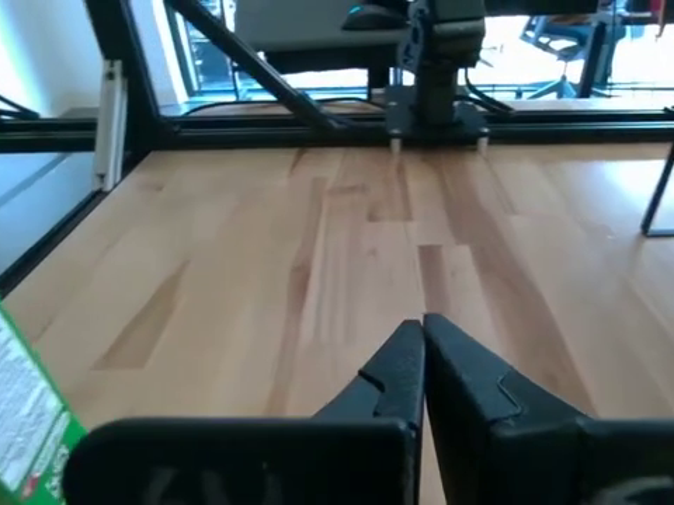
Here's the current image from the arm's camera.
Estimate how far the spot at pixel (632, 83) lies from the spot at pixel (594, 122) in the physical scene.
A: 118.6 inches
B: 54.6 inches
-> A: 118.6 inches
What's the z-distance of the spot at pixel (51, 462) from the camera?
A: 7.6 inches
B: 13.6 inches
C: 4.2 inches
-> A: 7.6 inches
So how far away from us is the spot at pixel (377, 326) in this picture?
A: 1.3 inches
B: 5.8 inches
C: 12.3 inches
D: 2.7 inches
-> C: 12.3 inches
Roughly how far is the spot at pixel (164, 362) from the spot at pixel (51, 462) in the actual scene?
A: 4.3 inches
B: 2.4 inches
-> A: 4.3 inches
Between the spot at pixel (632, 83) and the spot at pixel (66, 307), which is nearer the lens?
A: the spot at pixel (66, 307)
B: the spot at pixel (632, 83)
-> A: the spot at pixel (66, 307)
